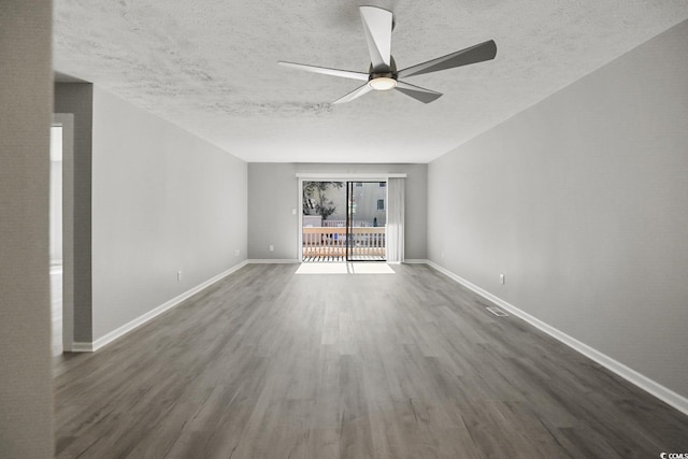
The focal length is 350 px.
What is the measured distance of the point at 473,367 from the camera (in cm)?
266

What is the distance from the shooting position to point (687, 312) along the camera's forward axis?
2.10 metres

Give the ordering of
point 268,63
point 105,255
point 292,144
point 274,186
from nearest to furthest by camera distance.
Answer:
point 268,63 < point 105,255 < point 292,144 < point 274,186

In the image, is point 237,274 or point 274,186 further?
point 274,186

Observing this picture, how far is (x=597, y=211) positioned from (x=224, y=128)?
4.38 m

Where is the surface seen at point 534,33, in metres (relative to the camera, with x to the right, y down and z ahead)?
(1.24, -1.27, 2.24)

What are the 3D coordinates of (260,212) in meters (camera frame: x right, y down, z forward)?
(-1.94, -0.40, 8.06)

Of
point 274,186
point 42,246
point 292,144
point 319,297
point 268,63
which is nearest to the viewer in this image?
point 42,246

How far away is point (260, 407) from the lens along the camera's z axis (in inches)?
82.1

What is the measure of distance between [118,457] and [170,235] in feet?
10.2

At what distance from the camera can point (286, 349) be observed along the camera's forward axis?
2982 millimetres

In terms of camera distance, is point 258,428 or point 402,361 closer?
point 258,428

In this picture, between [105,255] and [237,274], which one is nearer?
[105,255]

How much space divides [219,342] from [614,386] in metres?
3.09

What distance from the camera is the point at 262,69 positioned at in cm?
280

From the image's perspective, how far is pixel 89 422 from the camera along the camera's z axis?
6.35ft

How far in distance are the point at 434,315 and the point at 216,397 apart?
2.62 metres

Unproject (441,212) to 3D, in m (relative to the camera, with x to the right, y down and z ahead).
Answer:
(2.01, -0.36, 7.14)

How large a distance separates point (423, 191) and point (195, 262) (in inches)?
206

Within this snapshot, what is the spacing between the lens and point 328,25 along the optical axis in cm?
216

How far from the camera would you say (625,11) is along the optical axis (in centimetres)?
199

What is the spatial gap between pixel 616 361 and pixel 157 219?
4621 millimetres

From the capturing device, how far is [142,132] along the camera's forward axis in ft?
12.5
